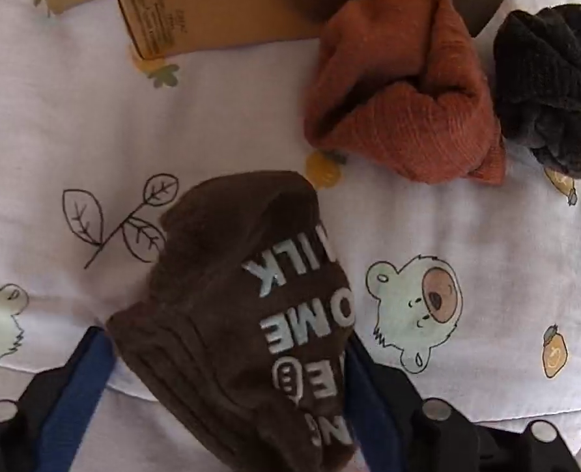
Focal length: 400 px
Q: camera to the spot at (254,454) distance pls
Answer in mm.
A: 93 millimetres
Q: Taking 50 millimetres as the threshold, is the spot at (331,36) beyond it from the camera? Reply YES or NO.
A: YES
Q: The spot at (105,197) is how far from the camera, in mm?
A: 104 millimetres
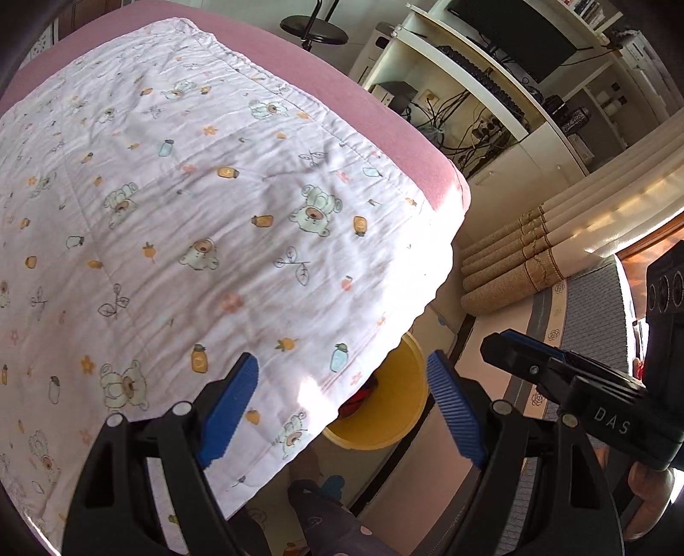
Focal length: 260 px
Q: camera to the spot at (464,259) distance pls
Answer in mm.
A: 1063 millimetres
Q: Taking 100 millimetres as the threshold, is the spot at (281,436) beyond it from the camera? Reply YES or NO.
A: YES
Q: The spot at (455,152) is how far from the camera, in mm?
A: 1155 millimetres
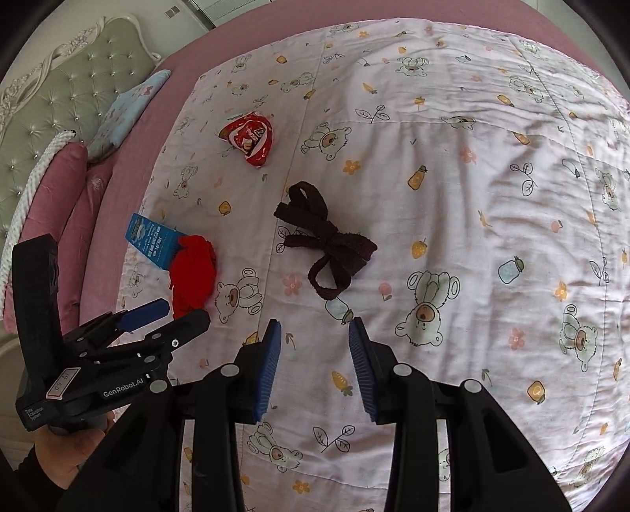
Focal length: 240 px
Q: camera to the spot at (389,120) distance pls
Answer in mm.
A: 216 millimetres
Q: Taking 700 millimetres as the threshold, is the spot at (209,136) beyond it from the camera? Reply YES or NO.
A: NO
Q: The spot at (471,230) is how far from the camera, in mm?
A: 160 millimetres
